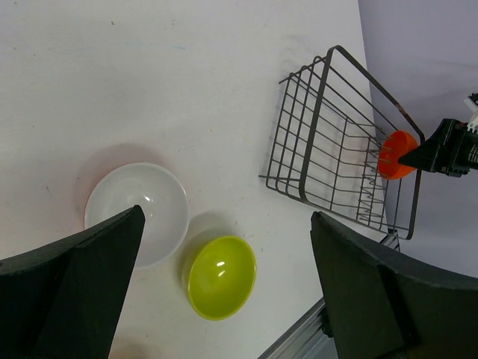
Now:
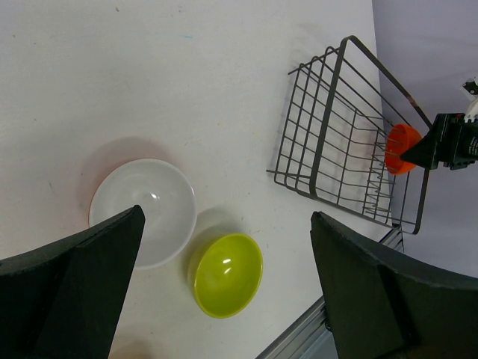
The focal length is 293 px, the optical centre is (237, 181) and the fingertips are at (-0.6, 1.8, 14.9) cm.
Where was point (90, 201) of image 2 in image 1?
[85, 205]
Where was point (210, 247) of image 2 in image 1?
[203, 249]
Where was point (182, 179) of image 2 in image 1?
[176, 184]
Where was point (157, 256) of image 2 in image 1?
[150, 258]
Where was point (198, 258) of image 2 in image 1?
[191, 261]
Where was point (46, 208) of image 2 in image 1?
[43, 211]
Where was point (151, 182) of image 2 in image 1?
[145, 186]
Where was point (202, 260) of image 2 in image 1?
[195, 263]
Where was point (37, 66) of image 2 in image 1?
[36, 77]
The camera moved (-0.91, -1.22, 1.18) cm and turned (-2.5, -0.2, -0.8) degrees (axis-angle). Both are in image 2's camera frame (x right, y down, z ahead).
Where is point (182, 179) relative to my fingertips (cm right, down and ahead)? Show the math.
In image 1: (176, 184)
Lens distortion: small
With the camera's turn undone = (176, 184) rotated by (2.5, 0.2, 0.8) degrees = (177, 170)
Parallax in y = 170 - 179 = -9 px, too small to triangulate
Depth ≈ 34.6 cm
Right of the camera = (x - centre x) · depth / focal length = (182 - 237) · 34.6 / 293 = -6.5 cm
Down from the camera = (y - centre y) · depth / focal length = (179 - 181) · 34.6 / 293 = -0.2 cm
From the fingertips = (right, down, depth) - fingertips = (-6.5, -0.2, 34.6) - (-0.6, 1.8, 14.9) = (-5.9, -2.0, 19.7) cm
Would the fingertips close on that exact spot? no
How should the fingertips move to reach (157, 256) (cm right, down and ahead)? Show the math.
In image 1: (150, 258)
Lens distortion: small
With the camera's turn undone = (150, 258) rotated by (2.5, 0.2, 0.8) degrees = (151, 243)
Parallax in y = 243 - 256 = -13 px
Pixels from centre = 243 - 181 = 62 px
Depth = (focal length · move down - pixels from centre · move ahead) / parallax = (293 · (-1.22) - 62 · 1.18) / (-13) = (-357.46 - 73.16) / (-13) = -430.62 / (-13) = 33.1 cm
Right of the camera = (x - centre x) · depth / focal length = (157 - 237) · 33.1 / 293 = -9.0 cm
Down from the camera = (y - centre y) · depth / focal length = (256 - 181) · 33.1 / 293 = 8.5 cm
From the fingertips = (right, down, depth) - fingertips = (-9.0, 8.5, 33.1) - (-0.6, 1.8, 14.9) = (-8.4, 6.7, 18.2) cm
Would the fingertips close on that exact spot? no
